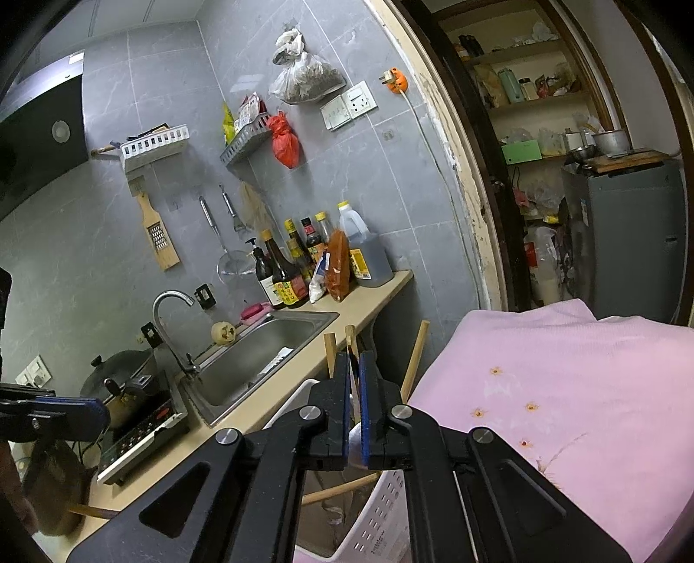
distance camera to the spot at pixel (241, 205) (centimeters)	93.9
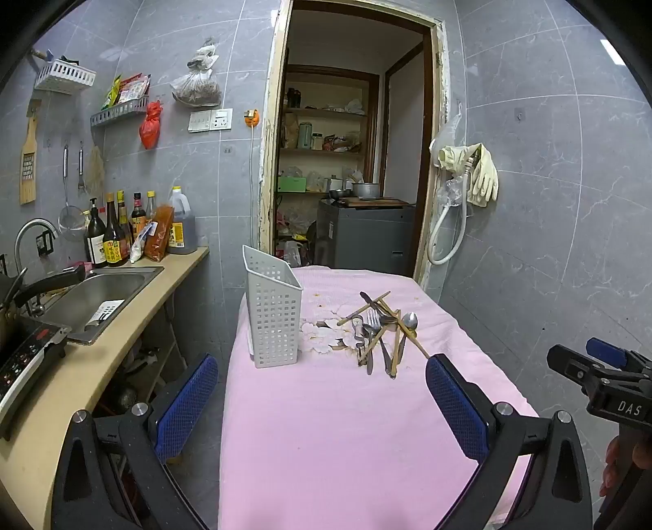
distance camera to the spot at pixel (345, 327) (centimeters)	49.7
